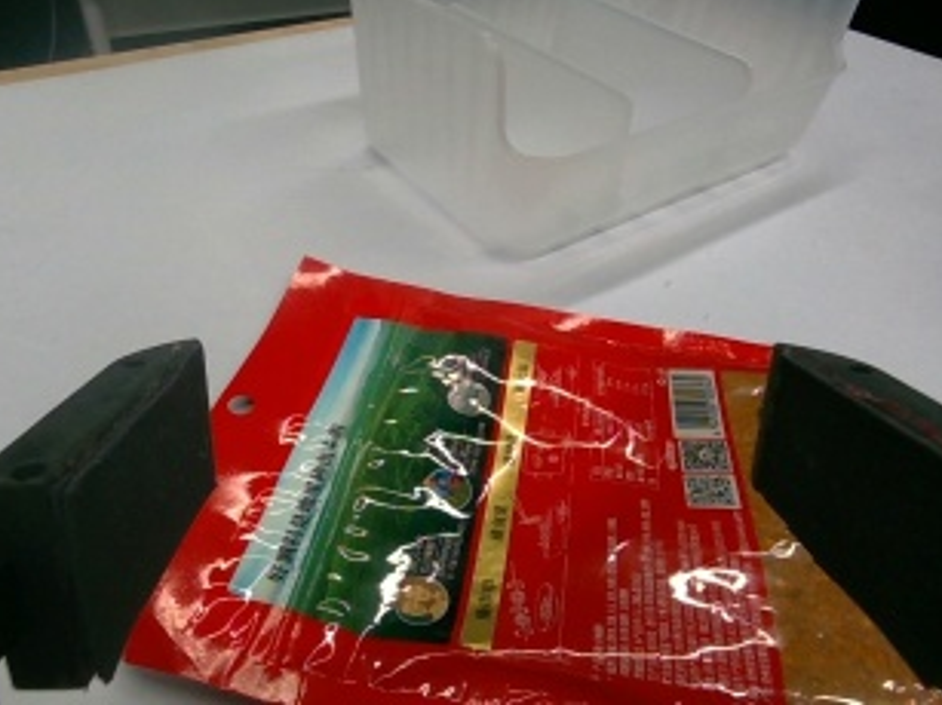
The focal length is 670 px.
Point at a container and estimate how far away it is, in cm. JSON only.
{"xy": [581, 93], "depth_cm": 27.7}
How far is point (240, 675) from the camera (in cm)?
15.3
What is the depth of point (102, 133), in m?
0.35
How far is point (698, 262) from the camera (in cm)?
29.0
